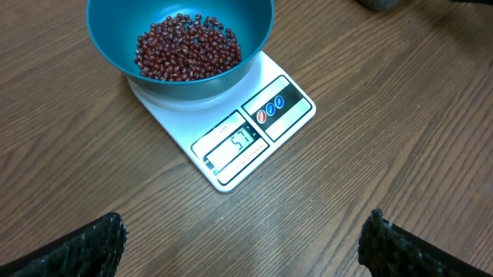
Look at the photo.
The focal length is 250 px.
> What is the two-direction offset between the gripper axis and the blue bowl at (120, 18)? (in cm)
left 13.2 cm, then up 7.1 cm
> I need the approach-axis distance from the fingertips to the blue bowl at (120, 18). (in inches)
8.5 in
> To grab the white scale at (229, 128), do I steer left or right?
left
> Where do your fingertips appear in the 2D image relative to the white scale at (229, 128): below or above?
below
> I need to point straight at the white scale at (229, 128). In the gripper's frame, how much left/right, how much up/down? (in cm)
left 1.9 cm, then down 3.8 cm
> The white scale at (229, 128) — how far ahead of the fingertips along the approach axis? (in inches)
7.1 in
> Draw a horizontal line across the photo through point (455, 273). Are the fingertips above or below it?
above
